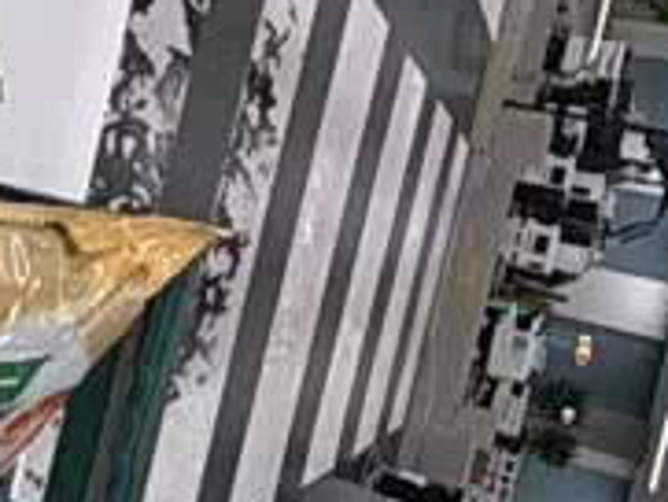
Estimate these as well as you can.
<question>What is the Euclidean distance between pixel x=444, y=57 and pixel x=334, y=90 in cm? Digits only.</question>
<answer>186</answer>
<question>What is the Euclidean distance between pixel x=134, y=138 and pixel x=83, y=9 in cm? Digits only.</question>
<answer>147</answer>
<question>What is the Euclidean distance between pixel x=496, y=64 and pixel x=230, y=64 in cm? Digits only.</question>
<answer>438</answer>
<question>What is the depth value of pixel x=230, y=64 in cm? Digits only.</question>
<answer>230</answer>
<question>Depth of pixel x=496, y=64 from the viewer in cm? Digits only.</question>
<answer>630</answer>
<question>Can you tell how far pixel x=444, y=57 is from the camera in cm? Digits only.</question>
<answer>483</answer>
